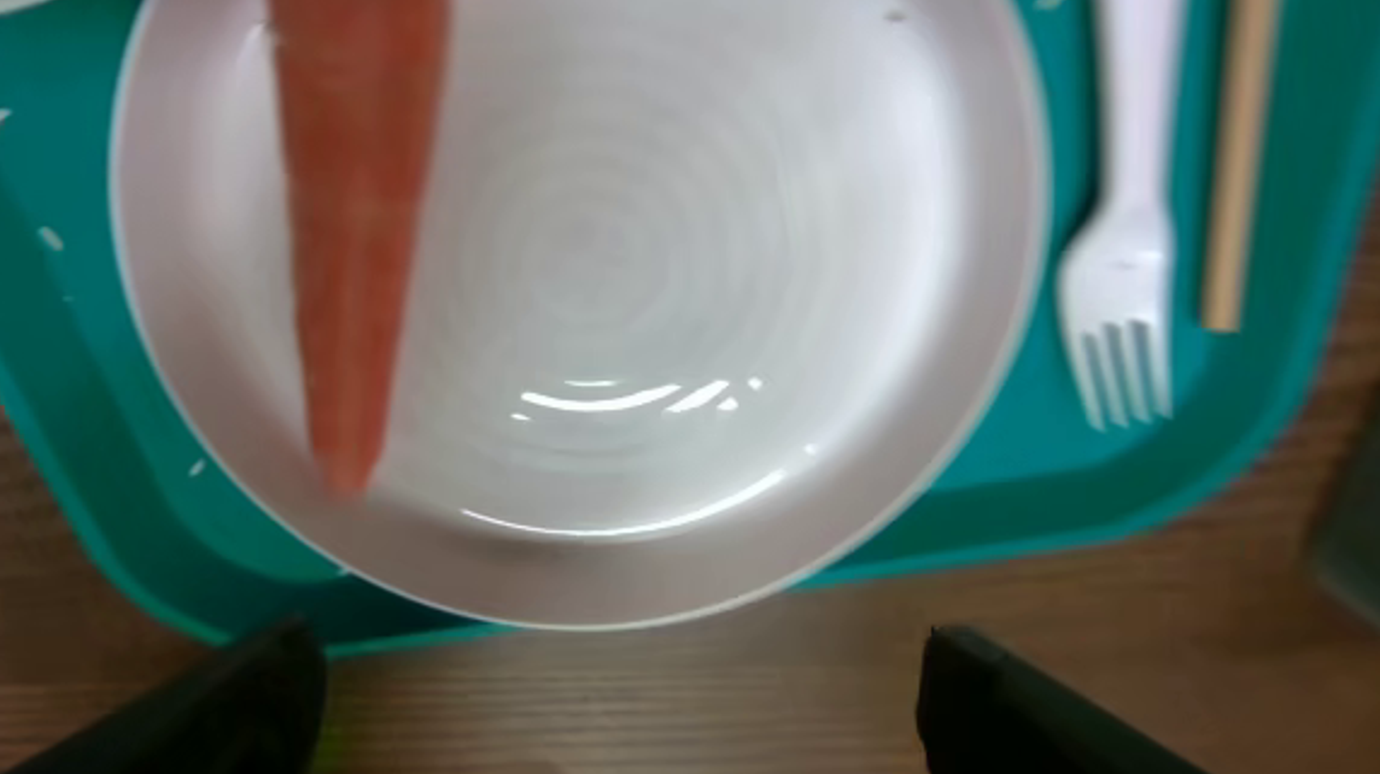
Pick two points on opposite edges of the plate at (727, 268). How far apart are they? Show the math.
Actual size ≈ 18.7 cm
Edge pixels: (126, 285), (1036, 285)
Size in the image = 1036 − 126 = 910 px
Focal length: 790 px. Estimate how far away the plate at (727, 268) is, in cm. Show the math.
Depth = focal length × actual size / size in the image = 790 × 18.7 / 910 = 16.2 cm
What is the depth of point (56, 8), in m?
0.151
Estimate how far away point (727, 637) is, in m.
0.242
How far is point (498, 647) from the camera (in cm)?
23.9
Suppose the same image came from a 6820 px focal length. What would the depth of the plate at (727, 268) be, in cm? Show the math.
Depth = focal length × actual size / size in the image = 6820 × 18.7 / 910 = 140.1 cm
